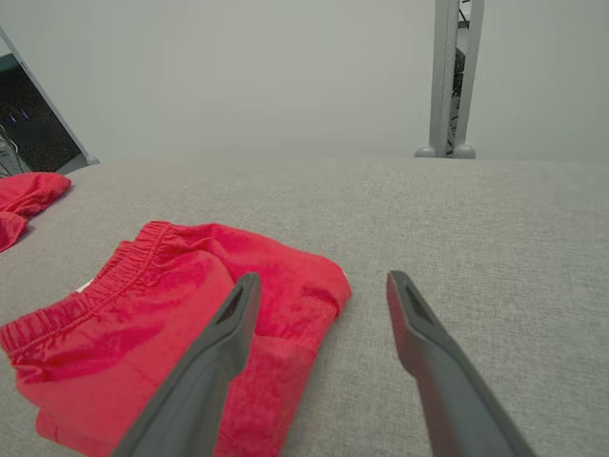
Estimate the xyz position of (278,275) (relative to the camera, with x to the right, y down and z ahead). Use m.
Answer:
(-0.015, 0.027, 0.179)

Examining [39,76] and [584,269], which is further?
[39,76]

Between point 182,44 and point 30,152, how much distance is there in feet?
4.17

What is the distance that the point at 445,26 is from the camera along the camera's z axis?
0.47 meters

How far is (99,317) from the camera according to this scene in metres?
0.17

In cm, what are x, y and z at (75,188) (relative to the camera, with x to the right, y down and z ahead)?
(-33.2, -5.7, 46.5)

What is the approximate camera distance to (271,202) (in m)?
0.32

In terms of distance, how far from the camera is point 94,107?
0.82 m

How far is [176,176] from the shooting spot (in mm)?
427

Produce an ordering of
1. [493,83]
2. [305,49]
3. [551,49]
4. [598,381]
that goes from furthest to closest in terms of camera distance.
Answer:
[305,49], [493,83], [551,49], [598,381]

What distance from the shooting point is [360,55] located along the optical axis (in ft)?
1.75

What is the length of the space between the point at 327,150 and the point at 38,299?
540 millimetres

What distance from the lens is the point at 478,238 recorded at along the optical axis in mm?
229

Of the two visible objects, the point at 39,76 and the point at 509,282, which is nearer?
the point at 509,282

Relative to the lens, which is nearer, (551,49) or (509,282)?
(509,282)

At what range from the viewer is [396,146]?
0.62m

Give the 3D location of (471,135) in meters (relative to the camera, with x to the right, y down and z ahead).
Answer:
(0.309, -0.172, 0.566)

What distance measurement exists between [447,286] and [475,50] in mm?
458

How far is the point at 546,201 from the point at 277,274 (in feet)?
0.76

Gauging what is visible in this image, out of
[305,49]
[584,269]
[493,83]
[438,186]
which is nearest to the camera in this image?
[584,269]

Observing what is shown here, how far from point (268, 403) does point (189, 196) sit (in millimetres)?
284

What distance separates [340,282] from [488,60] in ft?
1.64

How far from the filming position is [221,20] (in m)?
0.57
